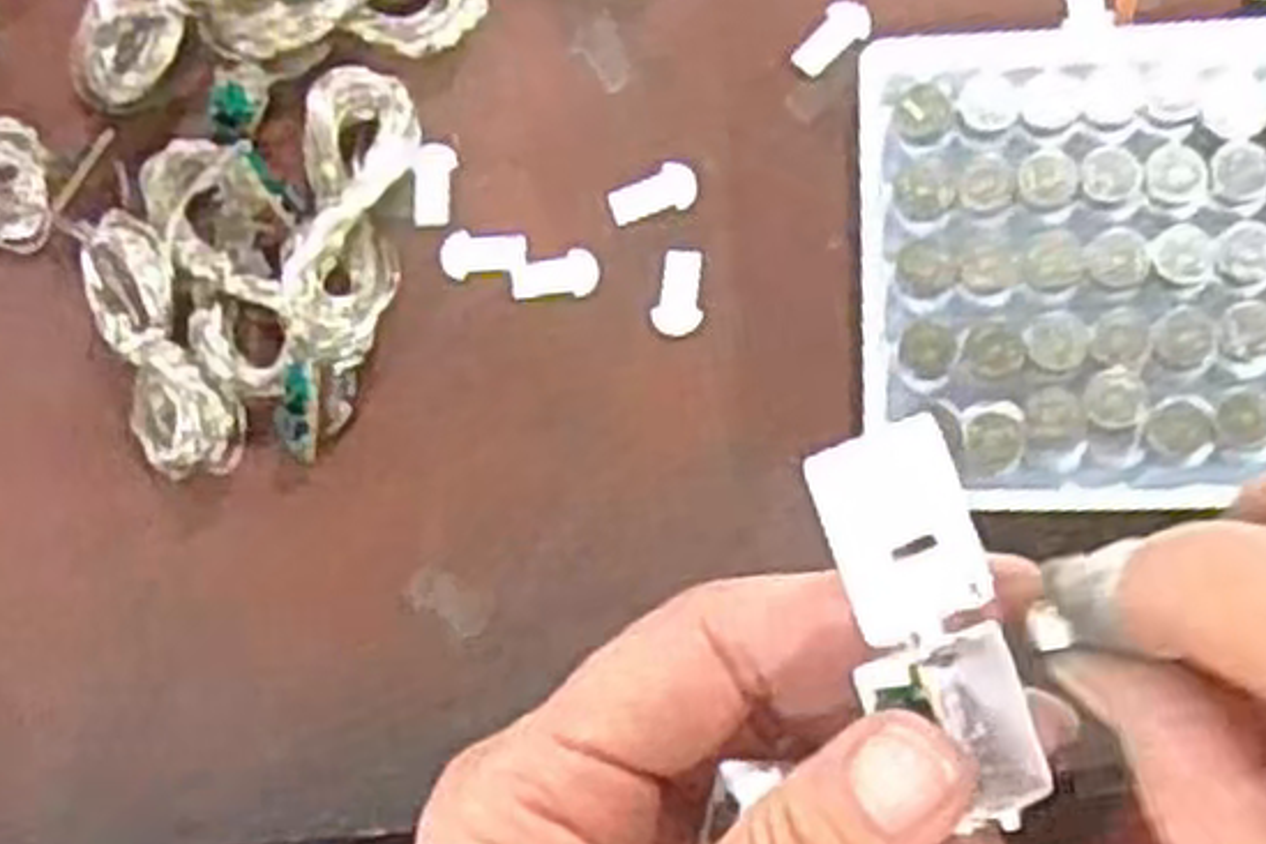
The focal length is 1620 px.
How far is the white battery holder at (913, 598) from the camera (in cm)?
22.3
